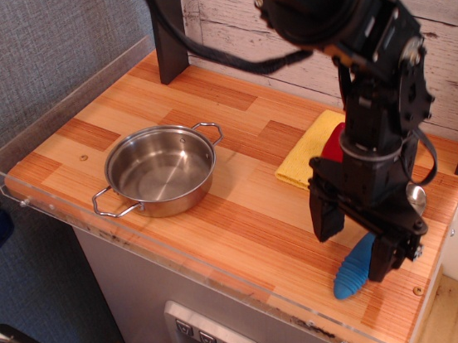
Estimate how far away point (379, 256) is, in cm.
34.9
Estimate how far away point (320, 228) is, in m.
0.396
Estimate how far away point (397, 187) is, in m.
0.352
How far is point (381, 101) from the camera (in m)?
0.295
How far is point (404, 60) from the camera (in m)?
0.267
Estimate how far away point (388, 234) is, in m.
0.340
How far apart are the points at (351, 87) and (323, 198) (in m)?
0.093
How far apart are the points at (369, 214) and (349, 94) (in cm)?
9.9
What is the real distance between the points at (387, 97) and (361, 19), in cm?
9.4
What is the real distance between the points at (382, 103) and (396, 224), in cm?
8.4
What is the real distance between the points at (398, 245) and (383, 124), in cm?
8.8
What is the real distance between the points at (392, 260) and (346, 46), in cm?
16.5
